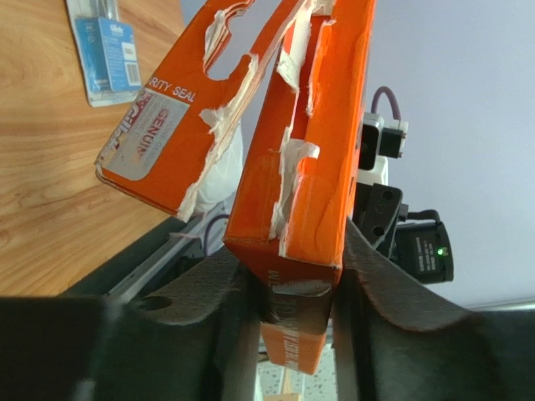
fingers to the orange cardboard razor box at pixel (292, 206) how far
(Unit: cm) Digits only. 6
